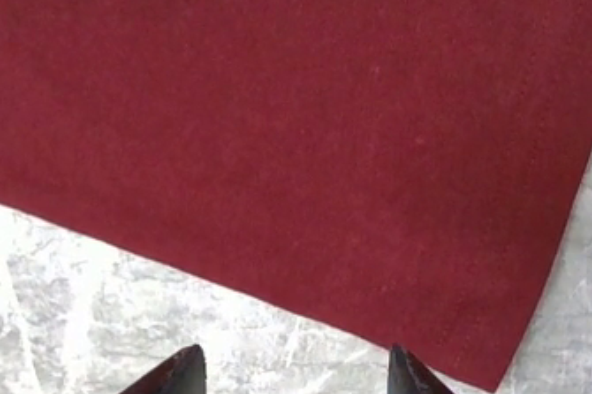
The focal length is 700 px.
* **TCP advance needed to reach the maroon cloth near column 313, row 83 (centimetres):** 9
